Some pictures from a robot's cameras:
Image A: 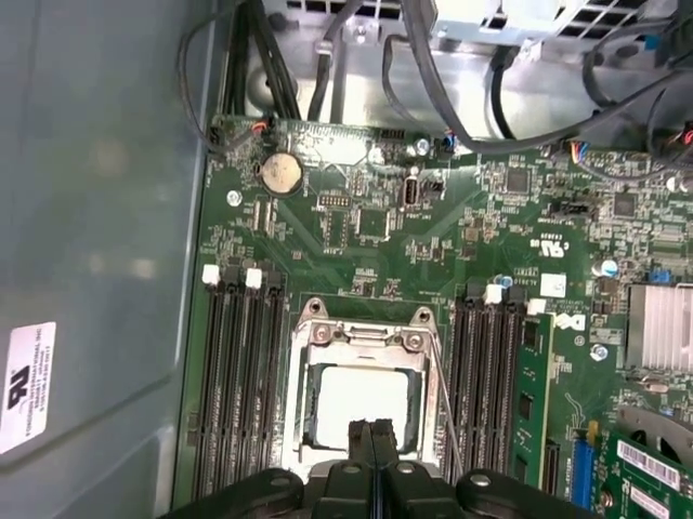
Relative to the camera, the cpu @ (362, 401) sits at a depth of 8 in.
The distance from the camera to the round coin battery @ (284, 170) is 9 in.
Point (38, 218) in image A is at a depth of 4 in.
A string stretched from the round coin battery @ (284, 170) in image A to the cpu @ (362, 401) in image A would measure 5 in.
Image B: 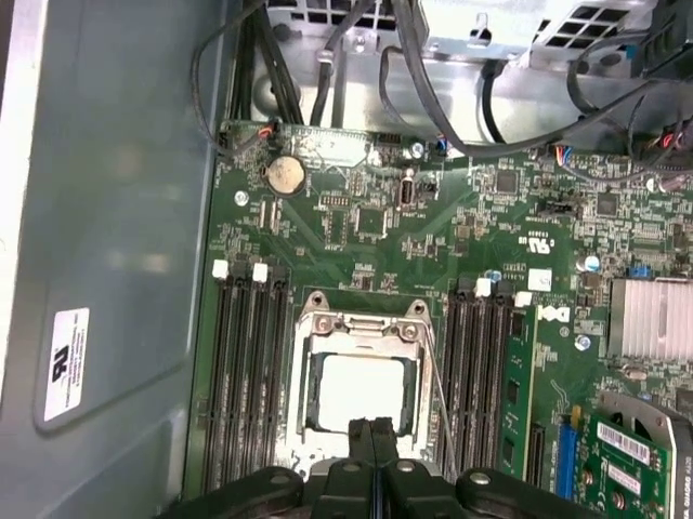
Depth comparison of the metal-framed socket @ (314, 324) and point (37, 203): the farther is the metal-framed socket @ (314, 324).
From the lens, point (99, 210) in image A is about 5 in away.
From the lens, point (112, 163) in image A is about 5 in away.
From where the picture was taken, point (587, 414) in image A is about 9 in away.
